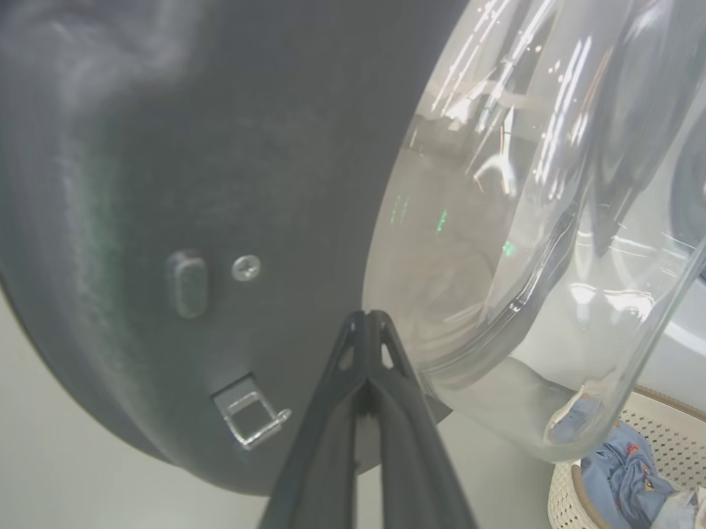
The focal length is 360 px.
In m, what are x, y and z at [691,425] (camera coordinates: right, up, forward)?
(0.486, -0.230, 0.458)

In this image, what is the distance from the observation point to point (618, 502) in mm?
447

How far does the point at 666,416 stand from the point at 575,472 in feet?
0.70

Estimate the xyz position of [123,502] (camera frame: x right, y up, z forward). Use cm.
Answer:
(-32.3, -33.5, 49.8)

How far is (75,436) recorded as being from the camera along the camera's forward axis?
57.0 centimetres

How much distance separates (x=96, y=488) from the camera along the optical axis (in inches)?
20.17

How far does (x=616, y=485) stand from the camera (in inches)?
18.16

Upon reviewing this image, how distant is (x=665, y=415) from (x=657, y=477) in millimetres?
94

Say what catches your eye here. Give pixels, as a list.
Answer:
- washing machine door (165, 184)

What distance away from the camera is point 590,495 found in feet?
1.41

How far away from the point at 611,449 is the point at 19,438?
902 mm

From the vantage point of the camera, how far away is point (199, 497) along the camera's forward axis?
1.660 feet

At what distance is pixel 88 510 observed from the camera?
0.49m

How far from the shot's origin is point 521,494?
19.80 inches
